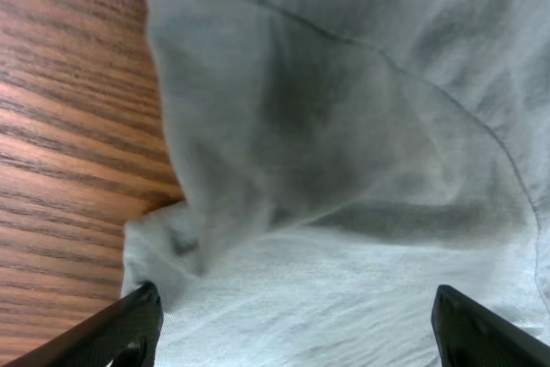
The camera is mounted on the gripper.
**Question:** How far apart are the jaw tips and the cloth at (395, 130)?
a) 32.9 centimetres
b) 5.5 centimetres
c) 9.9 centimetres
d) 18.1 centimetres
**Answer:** b)

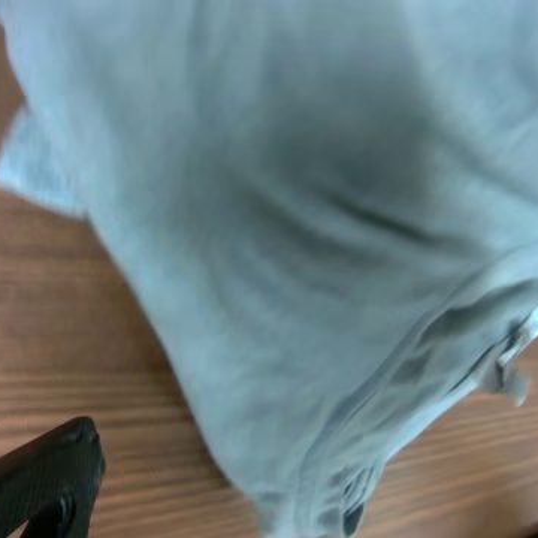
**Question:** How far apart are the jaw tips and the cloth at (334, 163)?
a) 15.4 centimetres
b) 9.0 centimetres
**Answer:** b)

